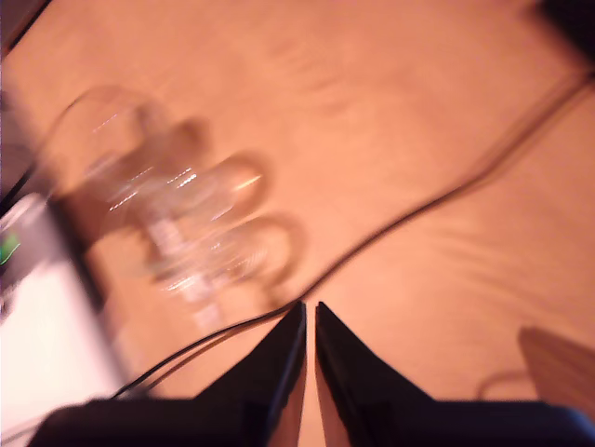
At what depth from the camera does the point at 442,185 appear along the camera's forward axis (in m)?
0.331

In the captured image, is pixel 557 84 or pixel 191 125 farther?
pixel 191 125

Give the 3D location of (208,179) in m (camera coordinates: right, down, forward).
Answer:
(-0.091, -0.043, 0.408)

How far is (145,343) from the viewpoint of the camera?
38.7 cm

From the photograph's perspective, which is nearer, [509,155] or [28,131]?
[509,155]

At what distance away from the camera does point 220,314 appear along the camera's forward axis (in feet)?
1.208

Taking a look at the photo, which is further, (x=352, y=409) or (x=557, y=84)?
(x=557, y=84)

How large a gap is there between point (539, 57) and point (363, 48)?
143mm

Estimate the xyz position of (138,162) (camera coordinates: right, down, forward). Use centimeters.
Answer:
(-17.2, -6.4, 44.3)

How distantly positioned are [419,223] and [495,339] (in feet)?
0.319

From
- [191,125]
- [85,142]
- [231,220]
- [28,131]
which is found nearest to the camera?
[231,220]

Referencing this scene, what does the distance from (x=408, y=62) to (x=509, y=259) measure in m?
0.185

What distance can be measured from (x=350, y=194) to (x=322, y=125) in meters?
0.072

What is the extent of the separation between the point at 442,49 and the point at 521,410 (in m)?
0.359

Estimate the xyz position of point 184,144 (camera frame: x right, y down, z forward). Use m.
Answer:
(-0.120, -0.079, 0.428)

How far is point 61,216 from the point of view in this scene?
461 millimetres

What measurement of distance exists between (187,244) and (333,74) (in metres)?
0.207

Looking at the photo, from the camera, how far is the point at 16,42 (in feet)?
1.857

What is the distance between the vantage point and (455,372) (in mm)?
297

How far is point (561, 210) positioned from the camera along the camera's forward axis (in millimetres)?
300

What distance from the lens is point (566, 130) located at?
31.1 centimetres

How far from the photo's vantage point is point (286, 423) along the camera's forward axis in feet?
0.297

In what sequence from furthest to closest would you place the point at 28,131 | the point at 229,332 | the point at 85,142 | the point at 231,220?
the point at 28,131, the point at 85,142, the point at 231,220, the point at 229,332
